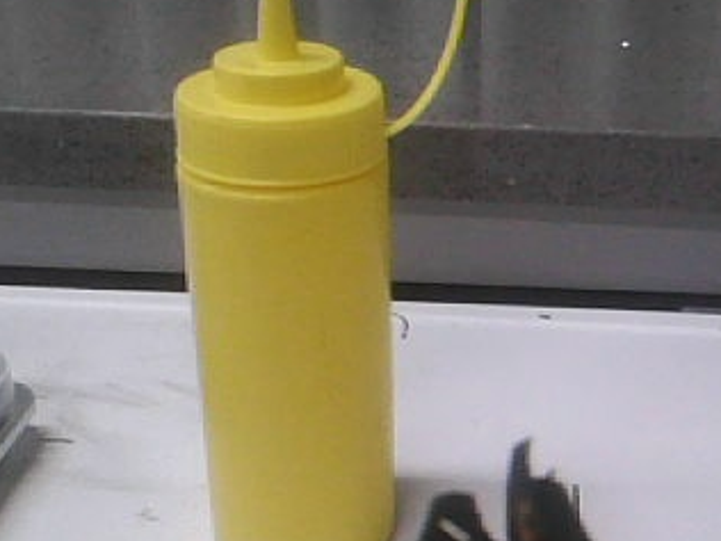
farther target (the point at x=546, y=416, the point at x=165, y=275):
point at x=165, y=275
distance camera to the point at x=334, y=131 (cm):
32
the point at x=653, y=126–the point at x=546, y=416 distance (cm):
15
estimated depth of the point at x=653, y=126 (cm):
52
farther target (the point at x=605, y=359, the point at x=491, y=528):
point at x=605, y=359
